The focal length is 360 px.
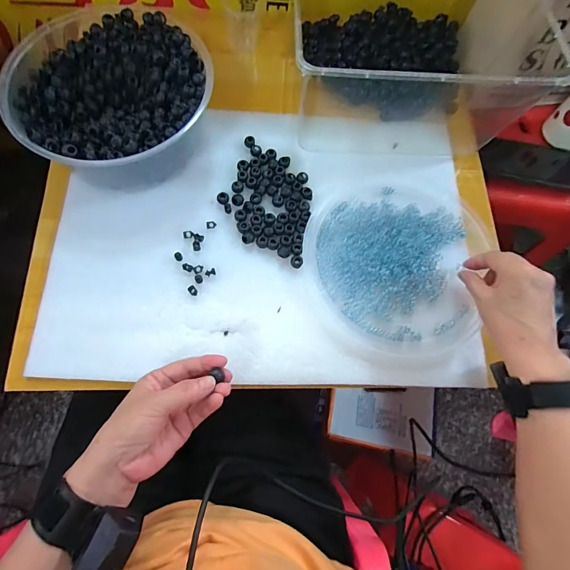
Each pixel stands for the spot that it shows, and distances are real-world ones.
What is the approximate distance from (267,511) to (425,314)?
12.32 inches

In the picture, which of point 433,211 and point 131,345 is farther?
point 433,211

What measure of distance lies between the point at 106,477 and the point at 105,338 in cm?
17.4

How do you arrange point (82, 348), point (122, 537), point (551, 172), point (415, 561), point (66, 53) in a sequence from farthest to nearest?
point (551, 172)
point (415, 561)
point (66, 53)
point (82, 348)
point (122, 537)

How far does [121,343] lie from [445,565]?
2.257ft

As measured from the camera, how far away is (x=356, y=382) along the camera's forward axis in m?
0.44

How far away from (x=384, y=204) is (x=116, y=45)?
42.5 centimetres

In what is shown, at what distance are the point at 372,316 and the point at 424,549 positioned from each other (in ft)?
1.46

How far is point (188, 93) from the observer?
17.56 inches

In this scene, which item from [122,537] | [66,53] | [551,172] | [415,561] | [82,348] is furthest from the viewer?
[551,172]

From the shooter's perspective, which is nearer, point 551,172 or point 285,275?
point 285,275

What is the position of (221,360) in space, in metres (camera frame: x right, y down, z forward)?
(-0.066, 0.076, 0.369)

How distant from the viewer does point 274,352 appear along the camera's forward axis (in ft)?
1.46

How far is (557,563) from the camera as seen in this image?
31.6 cm

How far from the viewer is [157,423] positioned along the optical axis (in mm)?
336

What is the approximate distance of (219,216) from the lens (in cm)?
48.6

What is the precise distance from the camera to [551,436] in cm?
34.6

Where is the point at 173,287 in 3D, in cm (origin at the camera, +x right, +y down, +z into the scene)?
(-14.1, 0.2, 45.1)

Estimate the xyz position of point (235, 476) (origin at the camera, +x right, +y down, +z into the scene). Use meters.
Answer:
(-0.064, 0.242, 0.461)

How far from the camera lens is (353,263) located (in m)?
0.48

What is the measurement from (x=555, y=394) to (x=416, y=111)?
1.417ft

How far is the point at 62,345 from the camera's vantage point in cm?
42.9

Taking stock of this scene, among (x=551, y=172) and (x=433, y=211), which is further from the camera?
(x=551, y=172)
